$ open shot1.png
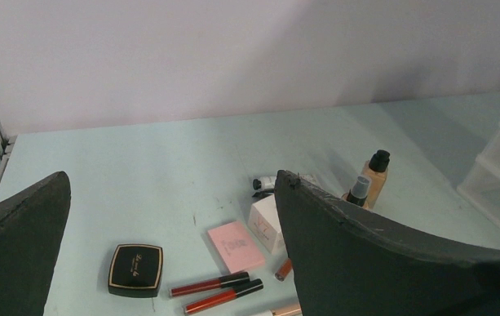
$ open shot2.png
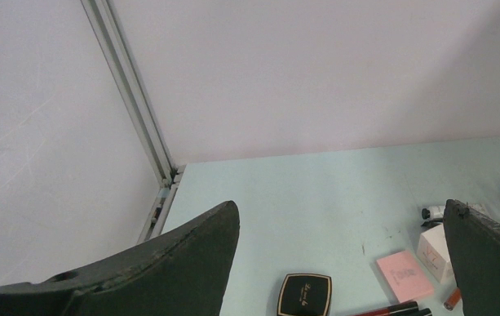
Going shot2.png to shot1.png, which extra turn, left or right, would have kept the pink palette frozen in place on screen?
Left.
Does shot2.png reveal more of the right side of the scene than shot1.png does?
No.
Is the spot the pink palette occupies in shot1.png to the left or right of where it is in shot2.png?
Left.
